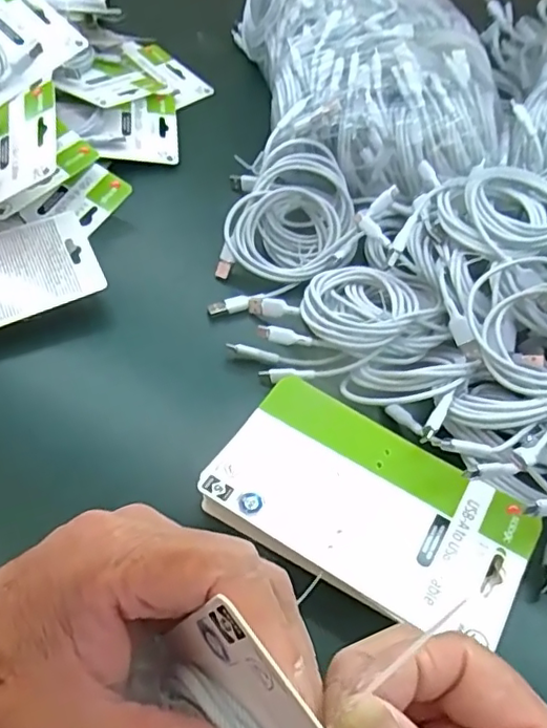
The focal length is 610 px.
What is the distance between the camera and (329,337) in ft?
1.421

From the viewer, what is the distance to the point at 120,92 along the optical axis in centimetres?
58.2

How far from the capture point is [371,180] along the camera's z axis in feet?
1.664

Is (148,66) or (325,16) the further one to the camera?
(148,66)

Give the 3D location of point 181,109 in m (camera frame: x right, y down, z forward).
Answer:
(-0.097, -0.267, 0.635)

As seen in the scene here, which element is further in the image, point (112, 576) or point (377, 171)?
point (377, 171)

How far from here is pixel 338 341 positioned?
431 millimetres

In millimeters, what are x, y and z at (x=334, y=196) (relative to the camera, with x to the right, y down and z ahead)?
(52, -144, 521)

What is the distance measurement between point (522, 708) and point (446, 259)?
31.2 cm

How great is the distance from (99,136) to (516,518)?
47.5 cm

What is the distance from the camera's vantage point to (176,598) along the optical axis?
17.1 centimetres

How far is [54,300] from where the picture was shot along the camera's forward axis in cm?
45.4

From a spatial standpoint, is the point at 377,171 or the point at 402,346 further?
the point at 377,171

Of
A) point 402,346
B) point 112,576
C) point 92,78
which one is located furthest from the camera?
point 92,78

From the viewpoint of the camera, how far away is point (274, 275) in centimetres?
48.5

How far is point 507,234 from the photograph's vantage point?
1.377ft

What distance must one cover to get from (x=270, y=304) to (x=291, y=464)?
148mm

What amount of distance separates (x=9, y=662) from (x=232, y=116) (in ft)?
1.915

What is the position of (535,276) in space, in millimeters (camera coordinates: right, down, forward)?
(178, -59, 411)

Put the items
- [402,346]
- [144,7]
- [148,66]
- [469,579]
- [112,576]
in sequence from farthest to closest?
[144,7] → [148,66] → [402,346] → [469,579] → [112,576]

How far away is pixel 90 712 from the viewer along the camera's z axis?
17.3cm

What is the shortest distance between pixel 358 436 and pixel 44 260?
28.0 centimetres

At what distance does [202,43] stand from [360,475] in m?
0.583
